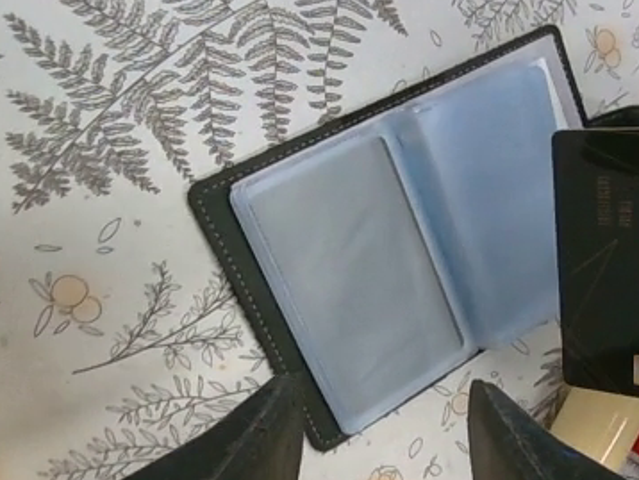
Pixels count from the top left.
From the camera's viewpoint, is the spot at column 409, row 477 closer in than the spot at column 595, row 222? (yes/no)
No.
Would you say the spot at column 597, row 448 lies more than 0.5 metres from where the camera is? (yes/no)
No.
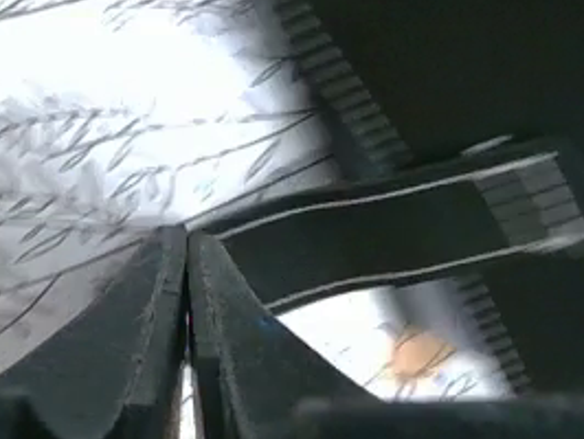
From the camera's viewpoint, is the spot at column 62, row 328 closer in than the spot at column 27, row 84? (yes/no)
Yes.
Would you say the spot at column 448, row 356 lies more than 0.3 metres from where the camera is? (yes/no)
No.
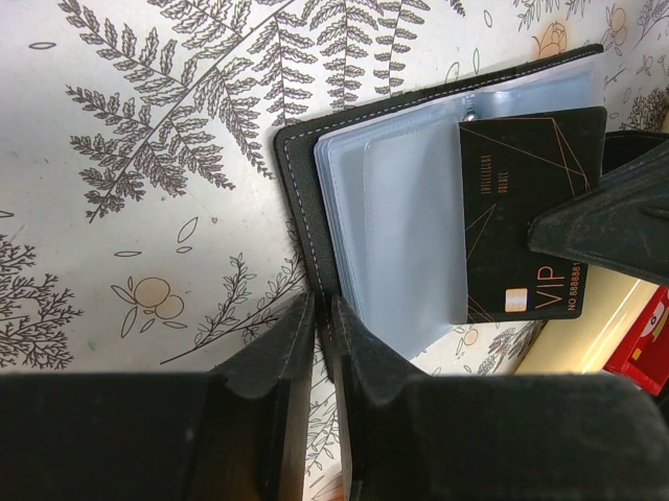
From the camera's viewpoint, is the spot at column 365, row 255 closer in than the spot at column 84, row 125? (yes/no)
No.
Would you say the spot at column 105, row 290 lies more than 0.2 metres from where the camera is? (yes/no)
No.
